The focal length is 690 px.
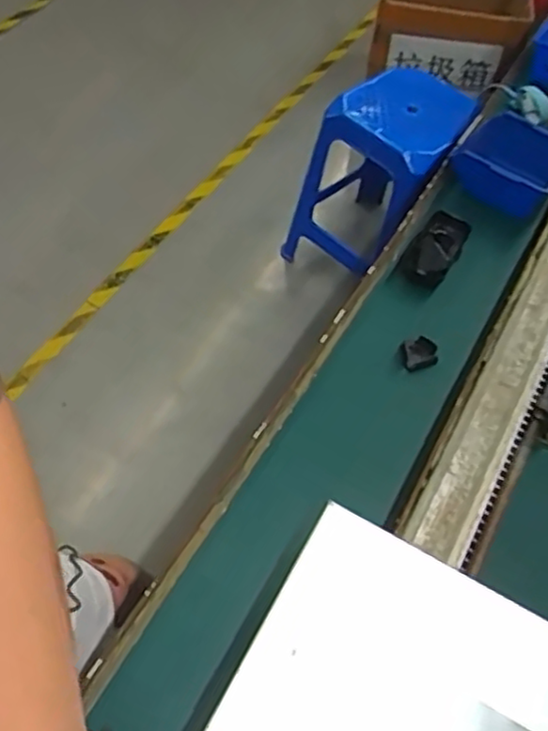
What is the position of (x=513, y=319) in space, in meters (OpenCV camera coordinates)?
(0.248, -0.047, 0.726)

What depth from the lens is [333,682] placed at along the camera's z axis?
47.0cm

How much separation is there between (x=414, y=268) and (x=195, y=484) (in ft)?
2.23

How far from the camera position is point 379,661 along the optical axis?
1.569 feet

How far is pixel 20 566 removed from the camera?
0.969 ft

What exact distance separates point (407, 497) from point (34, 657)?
0.38 metres

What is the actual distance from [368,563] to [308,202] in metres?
1.20

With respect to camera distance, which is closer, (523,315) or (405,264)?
(523,315)

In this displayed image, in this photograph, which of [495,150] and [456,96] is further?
[456,96]

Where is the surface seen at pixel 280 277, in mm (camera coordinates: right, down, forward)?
(17, -225, 1782)

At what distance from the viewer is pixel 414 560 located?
52.2cm

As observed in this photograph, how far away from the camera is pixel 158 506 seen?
1332mm

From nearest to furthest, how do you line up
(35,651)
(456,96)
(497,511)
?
(35,651)
(497,511)
(456,96)

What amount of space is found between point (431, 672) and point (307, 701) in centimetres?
8.6

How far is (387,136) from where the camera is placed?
1.45 metres

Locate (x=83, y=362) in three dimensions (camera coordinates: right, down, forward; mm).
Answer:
(-428, -7, 1545)

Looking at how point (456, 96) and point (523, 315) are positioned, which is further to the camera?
point (456, 96)

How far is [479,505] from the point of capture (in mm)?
583

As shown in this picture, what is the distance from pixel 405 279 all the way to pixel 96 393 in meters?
0.88

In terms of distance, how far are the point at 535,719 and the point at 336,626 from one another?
0.14 meters

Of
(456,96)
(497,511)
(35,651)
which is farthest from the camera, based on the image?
(456,96)

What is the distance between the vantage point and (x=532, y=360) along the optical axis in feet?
2.21

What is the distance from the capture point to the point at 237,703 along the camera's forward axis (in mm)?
462
